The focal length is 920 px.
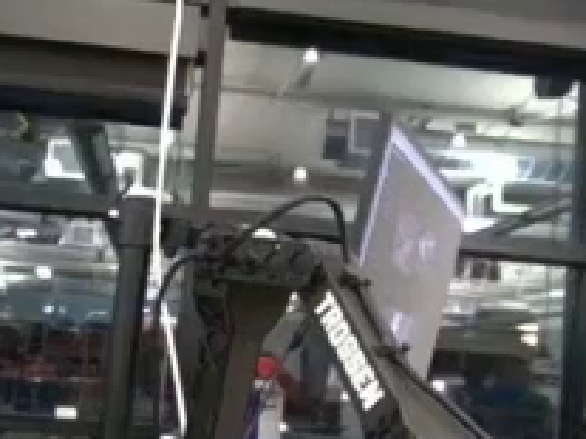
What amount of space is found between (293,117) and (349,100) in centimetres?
22.6

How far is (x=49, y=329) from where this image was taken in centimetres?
355.8

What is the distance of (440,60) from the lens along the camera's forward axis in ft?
11.89

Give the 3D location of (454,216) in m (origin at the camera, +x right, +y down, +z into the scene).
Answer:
(0.269, -0.001, 1.575)

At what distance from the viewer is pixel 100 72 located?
338.5 centimetres

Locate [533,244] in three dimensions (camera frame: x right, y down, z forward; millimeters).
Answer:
(877, 102, 3441)

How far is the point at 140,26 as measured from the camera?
3.36 m

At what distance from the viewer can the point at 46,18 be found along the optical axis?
10.840 ft

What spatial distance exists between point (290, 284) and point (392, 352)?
0.335ft

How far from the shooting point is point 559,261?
11.216 ft

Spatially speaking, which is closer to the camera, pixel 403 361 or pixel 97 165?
pixel 403 361

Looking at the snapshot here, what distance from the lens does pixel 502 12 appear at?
358.2 centimetres

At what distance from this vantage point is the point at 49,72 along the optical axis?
3.36 metres

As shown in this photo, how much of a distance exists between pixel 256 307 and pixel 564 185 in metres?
3.08

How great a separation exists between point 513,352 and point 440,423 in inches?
115.64

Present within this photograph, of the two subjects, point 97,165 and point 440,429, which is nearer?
point 440,429

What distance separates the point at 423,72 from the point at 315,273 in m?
3.03

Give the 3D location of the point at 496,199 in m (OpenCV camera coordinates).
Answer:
(0.772, -0.066, 3.597)

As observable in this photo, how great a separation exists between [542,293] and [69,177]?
1.84 meters

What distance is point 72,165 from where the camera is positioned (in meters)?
3.52
